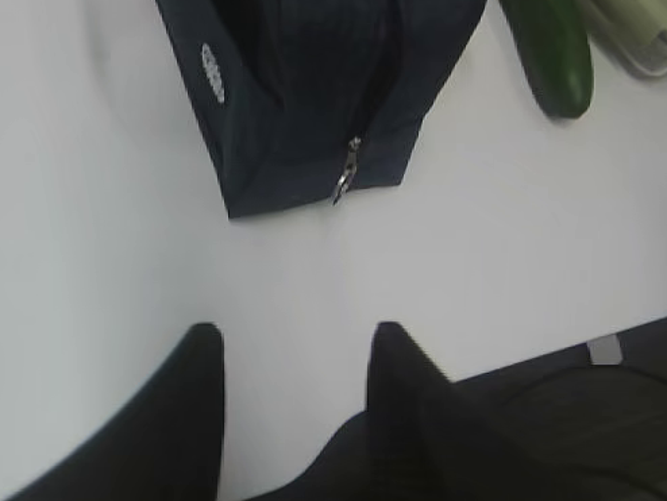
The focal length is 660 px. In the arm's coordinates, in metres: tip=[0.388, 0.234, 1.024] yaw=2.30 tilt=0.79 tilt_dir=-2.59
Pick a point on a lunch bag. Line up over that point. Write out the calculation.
Lunch bag: at (311, 29)
Going straight down, the gripper lands at: (204, 455)
Gap right in the image ≈ 0.024 m
Gap up in the image ≈ 0.156 m
Image right, in the arm's axes = (cos(yaw), sin(yaw)) = (cos(2.30), sin(2.30)) = (-0.666, 0.746)
Image up, in the arm's axes = (-sin(yaw), cos(yaw)) = (-0.746, -0.666)
Move = gap right × image right + gap up × image up = 0.024 × (-0.666, 0.746) + 0.156 × (-0.746, -0.666) = (-0.132, -0.086) m
Target = tip + move = (0.388, 0.234) + (-0.132, -0.086) = (0.256, 0.148) m
Distance to move = √((-0.132)² + (-0.086)²) = 0.158 m
Lined up to begin with (within 0.02 m)? 0.158 ≥ 0.02, so no
